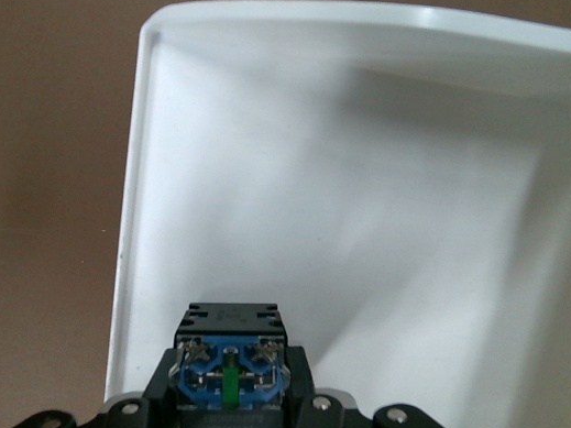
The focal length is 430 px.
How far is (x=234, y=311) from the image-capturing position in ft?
0.460

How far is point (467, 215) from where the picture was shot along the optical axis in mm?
158

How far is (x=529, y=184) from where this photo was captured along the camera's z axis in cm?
15.8

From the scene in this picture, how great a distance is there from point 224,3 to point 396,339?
0.431ft

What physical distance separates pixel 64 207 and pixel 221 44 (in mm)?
278

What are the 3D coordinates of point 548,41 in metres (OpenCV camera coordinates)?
(0.057, -0.037, 0.094)

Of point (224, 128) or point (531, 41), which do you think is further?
point (224, 128)

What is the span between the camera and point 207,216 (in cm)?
15.2

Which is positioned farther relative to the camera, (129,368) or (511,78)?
(129,368)

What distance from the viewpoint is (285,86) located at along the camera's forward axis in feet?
0.468

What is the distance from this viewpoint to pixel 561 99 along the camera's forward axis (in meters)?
0.144

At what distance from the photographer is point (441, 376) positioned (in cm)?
17.4

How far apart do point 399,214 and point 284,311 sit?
5.4 cm

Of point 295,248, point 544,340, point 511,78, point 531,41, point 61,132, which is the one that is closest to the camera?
point 531,41

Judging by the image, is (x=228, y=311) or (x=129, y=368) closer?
(x=228, y=311)

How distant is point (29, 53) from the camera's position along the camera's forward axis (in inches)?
13.15

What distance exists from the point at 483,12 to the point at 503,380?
0.974 feet

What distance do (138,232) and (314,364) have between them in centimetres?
8.6

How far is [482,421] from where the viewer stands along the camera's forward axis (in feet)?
0.729

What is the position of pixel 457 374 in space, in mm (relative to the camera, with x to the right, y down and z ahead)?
(70, 65, 176)

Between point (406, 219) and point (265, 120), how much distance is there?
0.199ft

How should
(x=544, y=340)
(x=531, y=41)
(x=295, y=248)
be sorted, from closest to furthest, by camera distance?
(x=531, y=41) < (x=295, y=248) < (x=544, y=340)

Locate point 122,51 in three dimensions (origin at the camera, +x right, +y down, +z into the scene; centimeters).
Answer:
(-13.4, -13.4, 34.1)
